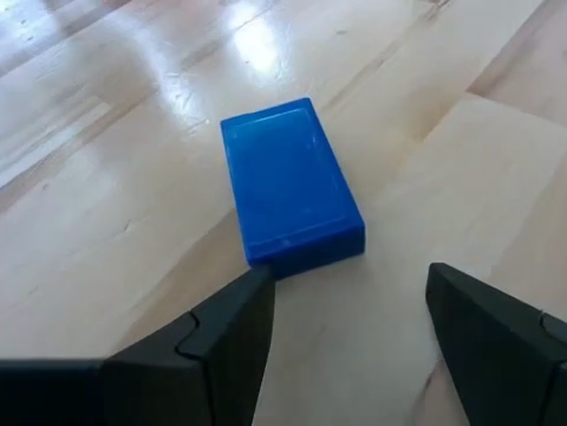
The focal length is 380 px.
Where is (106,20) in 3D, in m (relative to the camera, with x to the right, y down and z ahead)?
(-0.106, -0.116, 0.240)

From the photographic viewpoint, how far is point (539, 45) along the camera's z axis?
6.29 inches

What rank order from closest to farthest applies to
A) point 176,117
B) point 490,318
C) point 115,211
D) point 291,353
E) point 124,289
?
1. point 490,318
2. point 291,353
3. point 124,289
4. point 115,211
5. point 176,117

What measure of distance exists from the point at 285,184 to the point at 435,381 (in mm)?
69

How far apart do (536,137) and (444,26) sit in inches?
3.14

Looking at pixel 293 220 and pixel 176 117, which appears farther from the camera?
pixel 176 117

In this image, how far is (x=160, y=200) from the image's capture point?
0.147 m

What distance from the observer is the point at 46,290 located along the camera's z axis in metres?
0.133

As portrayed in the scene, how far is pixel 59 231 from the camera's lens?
0.482ft

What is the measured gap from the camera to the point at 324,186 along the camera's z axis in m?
0.116

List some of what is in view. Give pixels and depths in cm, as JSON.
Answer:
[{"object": "blue block", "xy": [288, 178], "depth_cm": 12.1}]

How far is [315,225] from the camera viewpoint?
0.356 feet

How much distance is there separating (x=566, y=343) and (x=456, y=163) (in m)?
0.085

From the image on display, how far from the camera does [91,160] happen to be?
0.167m

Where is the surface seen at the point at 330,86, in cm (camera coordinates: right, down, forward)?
(2.1, -5.6, 16.8)

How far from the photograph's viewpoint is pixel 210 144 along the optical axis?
160mm

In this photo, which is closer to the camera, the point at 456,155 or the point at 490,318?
the point at 490,318

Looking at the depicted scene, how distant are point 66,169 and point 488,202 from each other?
0.541 ft
